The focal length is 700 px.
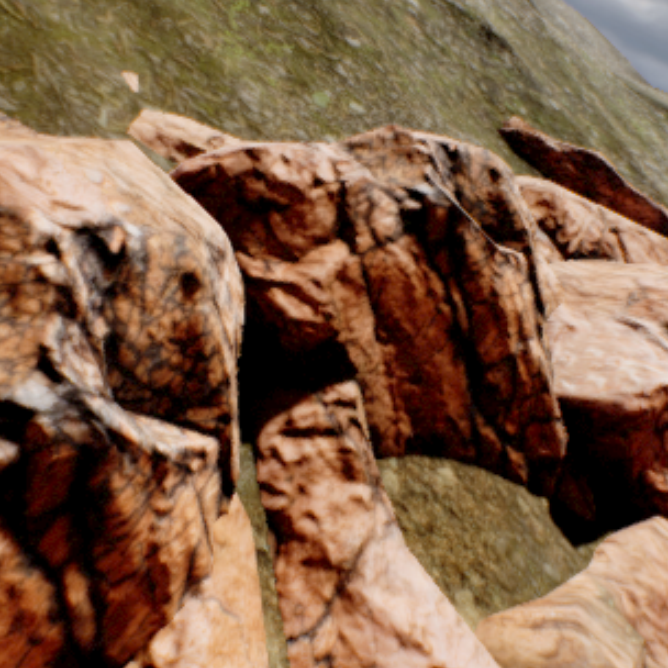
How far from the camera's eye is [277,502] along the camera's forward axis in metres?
19.4

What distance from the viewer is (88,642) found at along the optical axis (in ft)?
44.9

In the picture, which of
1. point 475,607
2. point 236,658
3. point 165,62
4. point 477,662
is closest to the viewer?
point 236,658

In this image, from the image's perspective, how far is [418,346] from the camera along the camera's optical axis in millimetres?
23360

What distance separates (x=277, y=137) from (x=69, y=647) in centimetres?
2289

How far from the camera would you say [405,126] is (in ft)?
127

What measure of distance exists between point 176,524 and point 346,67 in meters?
31.1

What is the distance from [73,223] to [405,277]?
12115mm

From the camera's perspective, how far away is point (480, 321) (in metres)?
24.5

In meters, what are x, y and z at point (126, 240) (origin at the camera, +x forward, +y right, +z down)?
(13.90, -4.14, -1.92)

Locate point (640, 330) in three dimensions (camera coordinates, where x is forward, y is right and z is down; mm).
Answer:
(31247, 13566, -289)

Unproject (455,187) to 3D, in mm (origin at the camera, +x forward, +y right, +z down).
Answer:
(26366, 4644, -5660)

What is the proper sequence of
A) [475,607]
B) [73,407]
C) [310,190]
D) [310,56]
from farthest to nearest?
[310,56]
[310,190]
[475,607]
[73,407]

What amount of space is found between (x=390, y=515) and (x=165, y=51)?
70.0 feet

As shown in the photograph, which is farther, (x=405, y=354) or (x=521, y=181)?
(x=521, y=181)

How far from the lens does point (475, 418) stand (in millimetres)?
24799

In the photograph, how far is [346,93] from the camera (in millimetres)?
37167

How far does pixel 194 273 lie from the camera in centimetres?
1549

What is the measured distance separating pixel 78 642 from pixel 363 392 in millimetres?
11042

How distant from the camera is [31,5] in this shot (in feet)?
82.8

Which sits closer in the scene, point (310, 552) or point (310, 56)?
point (310, 552)

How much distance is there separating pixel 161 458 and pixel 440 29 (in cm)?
4813

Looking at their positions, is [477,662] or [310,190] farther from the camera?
[310,190]
